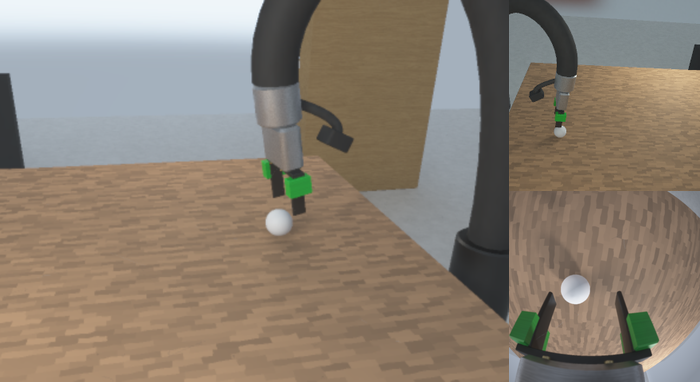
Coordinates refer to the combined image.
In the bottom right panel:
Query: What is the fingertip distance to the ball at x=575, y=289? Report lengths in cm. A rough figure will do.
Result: I'd put it at 2cm.
